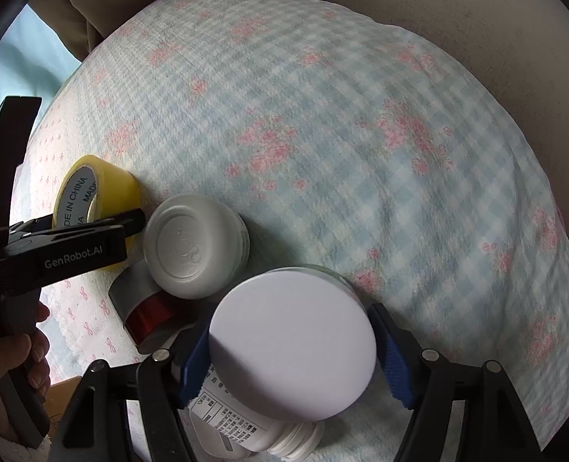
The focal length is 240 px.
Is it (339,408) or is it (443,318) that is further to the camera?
(443,318)

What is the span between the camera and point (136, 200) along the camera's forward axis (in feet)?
0.527

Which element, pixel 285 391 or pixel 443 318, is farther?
pixel 443 318

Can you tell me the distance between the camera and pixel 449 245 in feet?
0.389

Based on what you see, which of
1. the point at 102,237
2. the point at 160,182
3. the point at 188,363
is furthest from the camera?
the point at 160,182

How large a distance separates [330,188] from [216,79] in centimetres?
13.9

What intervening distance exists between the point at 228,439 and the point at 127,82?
0.375 m

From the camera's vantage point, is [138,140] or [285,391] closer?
[285,391]

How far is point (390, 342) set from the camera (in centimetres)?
7.7

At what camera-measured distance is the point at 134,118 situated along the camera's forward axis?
7.22 inches

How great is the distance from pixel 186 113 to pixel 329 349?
19.5cm

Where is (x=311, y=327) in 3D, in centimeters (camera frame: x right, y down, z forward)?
(0.9, 3.4, 7.8)

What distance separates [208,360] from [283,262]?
73mm

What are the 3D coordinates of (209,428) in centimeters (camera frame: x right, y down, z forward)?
(-5.8, 14.5, 12.4)

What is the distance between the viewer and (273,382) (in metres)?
0.079

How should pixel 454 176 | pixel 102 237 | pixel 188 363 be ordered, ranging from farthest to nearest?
pixel 454 176, pixel 102 237, pixel 188 363

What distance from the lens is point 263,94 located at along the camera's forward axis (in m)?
0.155

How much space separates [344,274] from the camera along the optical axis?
13.2cm

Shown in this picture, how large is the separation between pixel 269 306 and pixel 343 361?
0.034 meters

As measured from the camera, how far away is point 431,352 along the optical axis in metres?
0.065

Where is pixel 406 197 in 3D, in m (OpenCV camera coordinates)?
(0.072, -0.021, 0.127)

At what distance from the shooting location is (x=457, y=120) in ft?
0.415

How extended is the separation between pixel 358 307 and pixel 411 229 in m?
0.074
